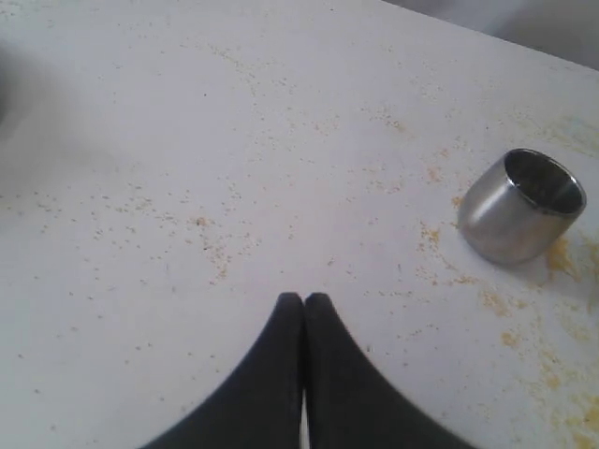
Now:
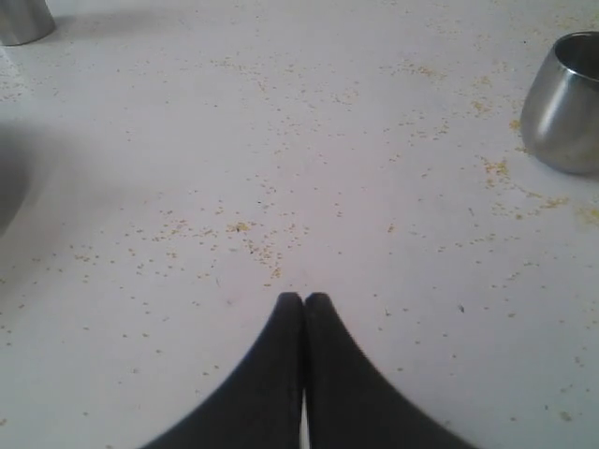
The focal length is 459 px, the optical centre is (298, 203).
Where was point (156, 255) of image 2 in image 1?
[116, 226]
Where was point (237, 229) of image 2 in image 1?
[197, 223]
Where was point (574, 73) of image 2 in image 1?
[512, 184]
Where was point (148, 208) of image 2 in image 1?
[118, 176]
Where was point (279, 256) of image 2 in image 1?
[228, 260]
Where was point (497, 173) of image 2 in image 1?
[429, 240]
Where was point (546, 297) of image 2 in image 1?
[435, 358]
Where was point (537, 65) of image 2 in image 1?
[490, 153]
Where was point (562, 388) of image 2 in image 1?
hidden
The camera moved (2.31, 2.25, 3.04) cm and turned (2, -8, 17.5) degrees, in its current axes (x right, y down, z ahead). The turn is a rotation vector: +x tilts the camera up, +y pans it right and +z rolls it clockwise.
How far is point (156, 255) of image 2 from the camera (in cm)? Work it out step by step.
Match in image 1: (116, 226)
Lens distortion: small
With the camera's turn undone = (116, 226) rotated by (-2, 8, -17.5) degrees = (202, 283)
Disparity in x = 202 − 156 = 46 px
Pixels from centre = 202 − 298 = -96 px
Depth = (focal length × move right − pixels from centre × move ahead) ÷ disparity = (459 × 2.31 − (-96) × 3.04) ÷ 46 = (1060.29 − (-291.84)) ÷ 46 = 1352.13 ÷ 46 = 29.4 cm
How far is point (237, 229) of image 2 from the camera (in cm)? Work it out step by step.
Match in image 1: (197, 223)
Lens distortion: small
With the camera's turn undone = (197, 223) rotated by (-2, 8, -17.5) degrees = (274, 258)
Disparity in x = 274 − 237 = 37 px
Pixels from centre = 274 − 298 = -24 px
Depth = (focal length × move right − pixels from centre × move ahead) ÷ disparity = (459 × 2.31 − (-24) × 3.04) ÷ 37 = (1060.29 − (-72.96)) ÷ 37 = 1133.25 ÷ 37 = 30.6 cm
